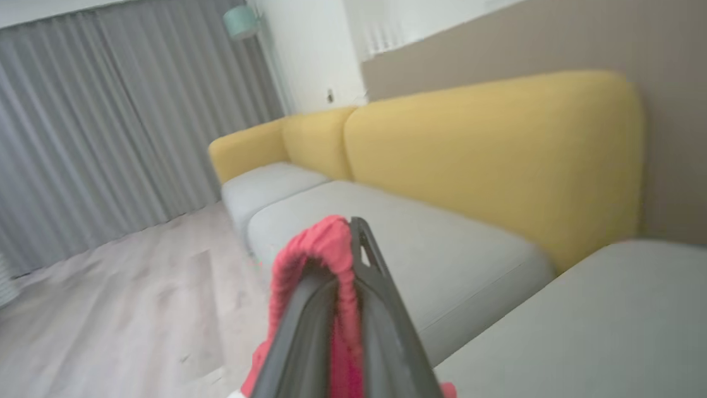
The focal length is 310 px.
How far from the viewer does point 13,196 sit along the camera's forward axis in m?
2.614

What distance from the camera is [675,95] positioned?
694 mm

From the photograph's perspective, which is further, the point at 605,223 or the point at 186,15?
the point at 186,15

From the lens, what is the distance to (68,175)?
110.05 inches

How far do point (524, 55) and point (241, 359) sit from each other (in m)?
1.412

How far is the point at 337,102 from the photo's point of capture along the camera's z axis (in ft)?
7.337

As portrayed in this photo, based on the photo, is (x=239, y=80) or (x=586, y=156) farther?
(x=239, y=80)

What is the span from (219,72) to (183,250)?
6.583 ft

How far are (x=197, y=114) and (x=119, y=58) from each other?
837mm

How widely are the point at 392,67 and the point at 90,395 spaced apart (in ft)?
6.309

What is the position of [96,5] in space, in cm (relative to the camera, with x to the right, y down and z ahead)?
(-231.8, -175.9, 261.4)

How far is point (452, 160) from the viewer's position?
38.11 inches

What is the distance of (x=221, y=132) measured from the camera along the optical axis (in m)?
3.341

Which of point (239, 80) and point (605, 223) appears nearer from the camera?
point (605, 223)

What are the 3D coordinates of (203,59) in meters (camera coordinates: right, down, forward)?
(-1.562, -1.465, 3.155)

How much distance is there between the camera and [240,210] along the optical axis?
1683 millimetres

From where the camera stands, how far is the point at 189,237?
2484 millimetres
